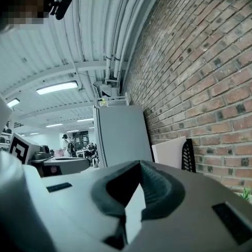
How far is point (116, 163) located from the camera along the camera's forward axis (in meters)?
0.730

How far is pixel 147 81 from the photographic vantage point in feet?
2.553

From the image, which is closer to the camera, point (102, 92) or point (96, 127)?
point (96, 127)

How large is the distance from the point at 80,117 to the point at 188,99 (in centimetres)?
465.4

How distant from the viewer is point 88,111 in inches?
145.35

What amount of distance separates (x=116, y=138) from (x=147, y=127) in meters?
0.430

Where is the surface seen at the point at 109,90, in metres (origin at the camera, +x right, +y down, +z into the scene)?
(-0.480, -0.990, 2.105)

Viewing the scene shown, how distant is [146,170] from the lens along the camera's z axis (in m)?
0.087

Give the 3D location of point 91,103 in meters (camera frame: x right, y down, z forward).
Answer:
(-1.424, -0.889, 3.040)

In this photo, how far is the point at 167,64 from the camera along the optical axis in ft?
1.462

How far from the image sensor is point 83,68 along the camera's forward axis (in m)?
1.353

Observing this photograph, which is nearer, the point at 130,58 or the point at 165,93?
the point at 165,93

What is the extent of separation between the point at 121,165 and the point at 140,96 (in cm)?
104.6

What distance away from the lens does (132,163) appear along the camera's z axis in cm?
10.0

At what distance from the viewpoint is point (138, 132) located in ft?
2.716

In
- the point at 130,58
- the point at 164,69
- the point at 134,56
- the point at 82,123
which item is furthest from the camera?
the point at 82,123

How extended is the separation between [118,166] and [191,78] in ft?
1.770

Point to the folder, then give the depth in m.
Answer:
(169, 153), 0.373 m
